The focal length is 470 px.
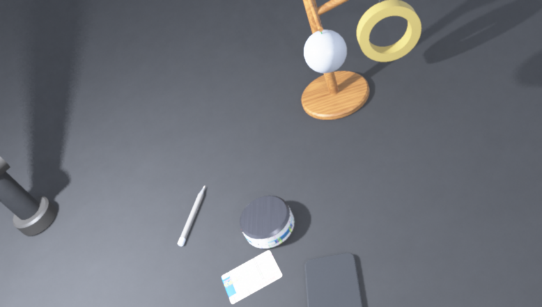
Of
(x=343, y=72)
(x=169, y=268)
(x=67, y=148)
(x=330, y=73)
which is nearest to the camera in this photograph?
(x=169, y=268)

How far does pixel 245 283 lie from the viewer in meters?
0.720

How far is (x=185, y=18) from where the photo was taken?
1401 millimetres

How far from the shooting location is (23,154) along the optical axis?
116.0 cm

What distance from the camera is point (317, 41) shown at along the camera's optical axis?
64.3cm

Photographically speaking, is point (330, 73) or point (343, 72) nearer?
point (330, 73)

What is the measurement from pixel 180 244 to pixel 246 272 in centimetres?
14.0

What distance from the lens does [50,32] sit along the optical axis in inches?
64.80

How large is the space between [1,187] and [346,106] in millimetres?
660

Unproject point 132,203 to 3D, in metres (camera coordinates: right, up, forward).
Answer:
(-0.270, -0.097, 0.921)

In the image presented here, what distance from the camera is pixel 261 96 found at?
1028 mm

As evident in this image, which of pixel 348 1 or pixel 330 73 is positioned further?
pixel 348 1

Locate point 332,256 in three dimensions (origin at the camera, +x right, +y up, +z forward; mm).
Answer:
(91, -152, 697)

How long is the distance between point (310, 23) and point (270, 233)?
1.217 feet

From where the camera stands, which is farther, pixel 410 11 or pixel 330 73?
pixel 330 73

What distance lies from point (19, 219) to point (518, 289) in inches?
34.71

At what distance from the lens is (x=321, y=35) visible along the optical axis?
0.645 m

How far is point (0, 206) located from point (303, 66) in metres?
0.741

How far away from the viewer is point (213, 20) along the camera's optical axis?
1.338 meters

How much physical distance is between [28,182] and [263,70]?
0.595 m

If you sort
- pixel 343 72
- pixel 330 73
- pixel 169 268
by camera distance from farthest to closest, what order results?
1. pixel 343 72
2. pixel 330 73
3. pixel 169 268

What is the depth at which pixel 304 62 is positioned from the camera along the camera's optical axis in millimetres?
1066

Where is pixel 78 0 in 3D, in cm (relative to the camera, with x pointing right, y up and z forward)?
(-72.6, 57.5, 177.8)
